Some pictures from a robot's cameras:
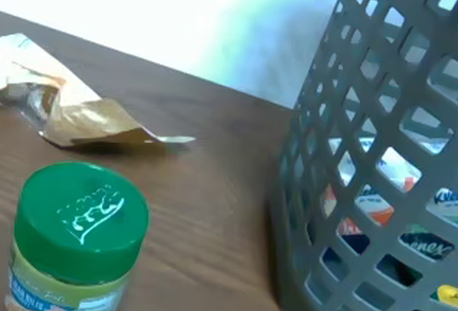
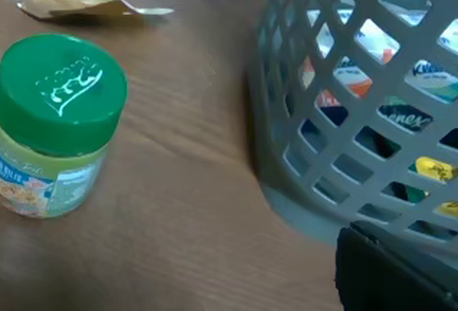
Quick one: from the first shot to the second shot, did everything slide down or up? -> up
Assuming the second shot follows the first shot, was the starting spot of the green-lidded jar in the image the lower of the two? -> yes
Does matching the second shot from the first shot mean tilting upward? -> no
